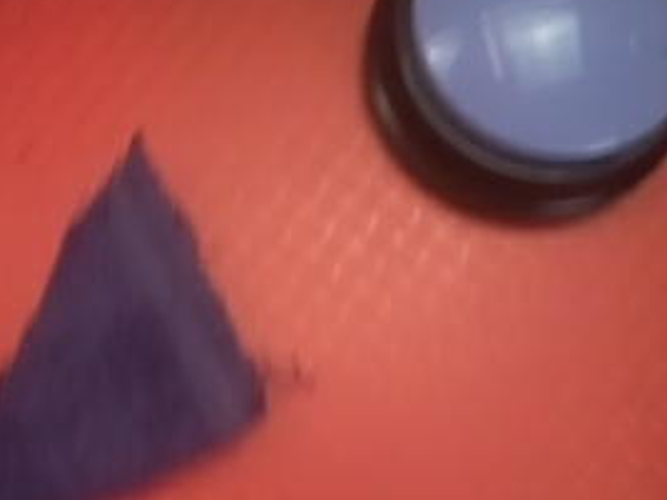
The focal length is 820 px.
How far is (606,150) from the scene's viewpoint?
0.204 meters

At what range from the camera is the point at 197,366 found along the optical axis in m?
0.206

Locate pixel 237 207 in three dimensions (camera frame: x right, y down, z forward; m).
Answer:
(-0.026, -0.012, 0.229)

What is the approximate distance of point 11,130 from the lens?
0.231 metres

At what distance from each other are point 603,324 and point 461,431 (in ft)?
0.161

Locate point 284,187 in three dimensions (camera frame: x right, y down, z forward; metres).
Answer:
(-0.013, -0.017, 0.231)

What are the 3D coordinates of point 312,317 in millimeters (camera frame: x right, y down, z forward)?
(-6, 18, 224)

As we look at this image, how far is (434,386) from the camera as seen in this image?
0.222m

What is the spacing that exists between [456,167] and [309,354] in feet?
0.203

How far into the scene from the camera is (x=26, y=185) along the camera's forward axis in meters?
0.227

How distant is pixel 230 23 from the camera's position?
0.791 feet

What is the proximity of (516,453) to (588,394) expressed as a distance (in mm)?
26

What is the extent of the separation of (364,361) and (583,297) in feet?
0.206

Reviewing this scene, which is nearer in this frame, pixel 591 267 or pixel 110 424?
pixel 110 424

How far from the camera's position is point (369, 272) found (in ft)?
0.746

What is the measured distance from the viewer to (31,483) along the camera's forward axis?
0.196 metres

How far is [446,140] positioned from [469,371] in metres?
0.061

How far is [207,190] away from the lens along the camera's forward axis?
0.230 m

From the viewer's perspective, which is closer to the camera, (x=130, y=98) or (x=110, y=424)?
(x=110, y=424)

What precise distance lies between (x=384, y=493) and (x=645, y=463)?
71 millimetres
